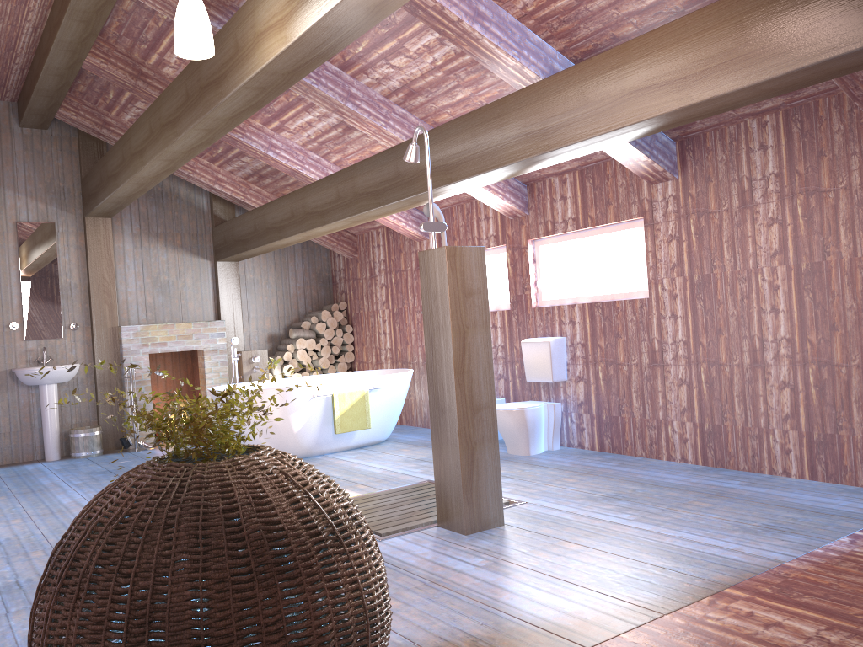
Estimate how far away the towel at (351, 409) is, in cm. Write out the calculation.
Edges: (351, 391), (351, 431)
Physical size ≈ 35.3 cm
Apparent size = 431 − 391 = 40 px
Focal length ≈ 750 px
Depth = focal length × physical size / apparent size = 750 × 35.3 / 40 = 661.9 cm
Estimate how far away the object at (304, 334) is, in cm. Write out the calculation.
Edges: (288, 333), (316, 334)
Physical size ≈ 32.6 cm
Apparent size = √((316 − 288)² + (334 − 333)²) = 28 px
Depth = focal length × physical size / apparent size = 750 × 32.6 / 28 = 873.2 cm
